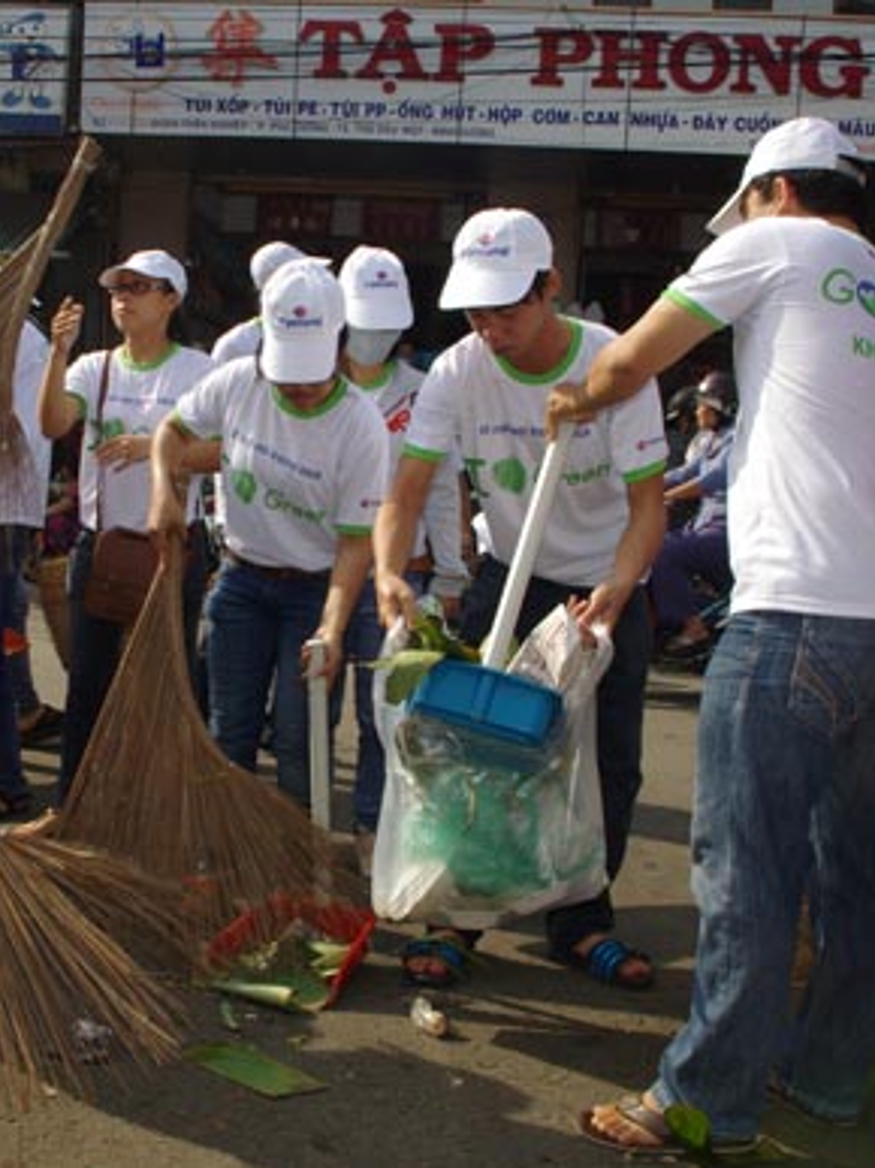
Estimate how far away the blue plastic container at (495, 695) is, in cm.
313.5
